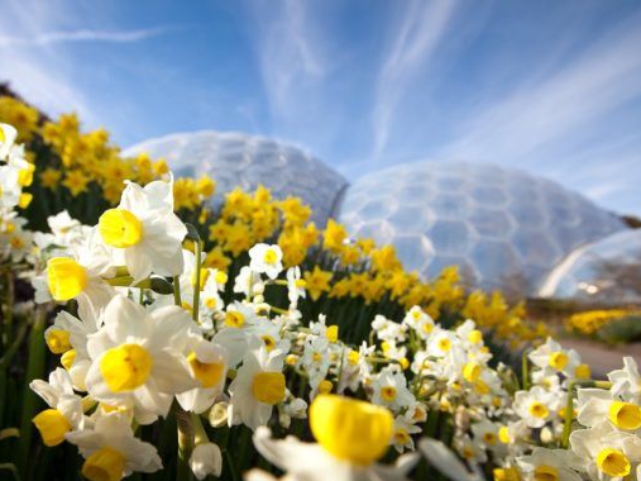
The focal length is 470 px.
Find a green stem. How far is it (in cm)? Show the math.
Location: (29, 376)
Edge pixels: (22, 471), (41, 309)
Apparent span = √((41 − 22)² + (471 − 309)²) = 163 px
Physical span ≈ 9.1 cm
Depth = focal length × physical span / apparent span = 470 × 9.1 / 163 = 26.2 cm
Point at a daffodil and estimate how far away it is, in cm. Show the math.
Location: (140, 353)
Edge pixels: (92, 360), (186, 347)
Apparent span = √((186 − 92)² + (360 − 347)²) = 95 px
Physical span ≈ 4.1 cm
Depth = focal length × physical span / apparent span = 470 × 4.1 / 95 = 20.3 cm
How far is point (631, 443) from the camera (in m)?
0.235
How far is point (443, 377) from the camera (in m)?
0.320
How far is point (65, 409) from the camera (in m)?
0.210
